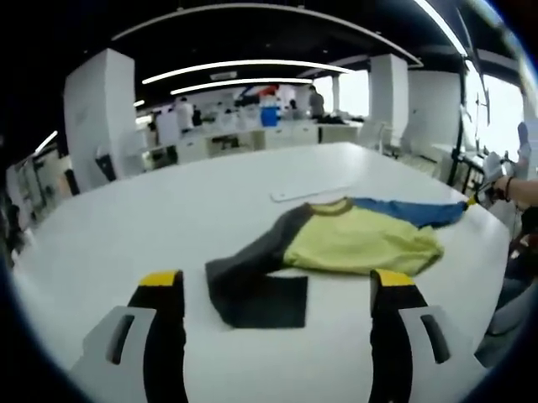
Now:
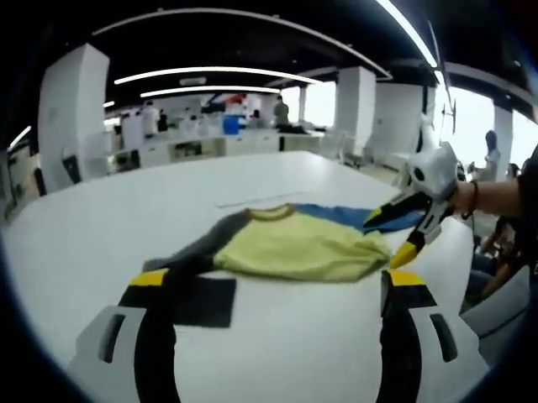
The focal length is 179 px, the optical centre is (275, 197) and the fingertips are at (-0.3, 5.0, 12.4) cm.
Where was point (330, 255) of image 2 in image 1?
[392, 250]
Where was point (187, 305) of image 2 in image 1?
[261, 305]
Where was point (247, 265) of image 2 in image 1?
[318, 262]
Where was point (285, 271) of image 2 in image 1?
[356, 267]
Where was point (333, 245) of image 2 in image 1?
[393, 240]
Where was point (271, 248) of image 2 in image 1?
[339, 244]
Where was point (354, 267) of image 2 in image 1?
[414, 262]
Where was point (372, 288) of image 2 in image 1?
[428, 282]
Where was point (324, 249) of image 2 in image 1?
[386, 244]
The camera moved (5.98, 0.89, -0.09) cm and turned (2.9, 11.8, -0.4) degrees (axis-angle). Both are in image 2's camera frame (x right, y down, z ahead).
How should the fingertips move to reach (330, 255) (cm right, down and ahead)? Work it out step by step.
Match in image 1: (392, 250)
Lens distortion: too large to triangulate
Depth ≈ 30.9 cm
Right of the camera ≈ 10.3 cm
Down from the camera ≈ 10.9 cm
From the fingertips = (right, down, depth) − fingertips = (10.3, 10.9, 30.9) − (-0.3, 5.0, 12.4) = (10.6, 5.9, 18.5) cm
Between the fingers? no
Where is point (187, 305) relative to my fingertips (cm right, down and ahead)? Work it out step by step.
Match in image 1: (261, 305)
Lens distortion: too large to triangulate
Depth ≈ 20.0 cm
Right of the camera ≈ -12.6 cm
Down from the camera ≈ 15.6 cm
From the fingertips = (right, down, depth) − fingertips = (-12.6, 15.6, 20.0) − (-0.3, 5.0, 12.4) = (-12.3, 10.6, 7.6) cm
Between the fingers? no
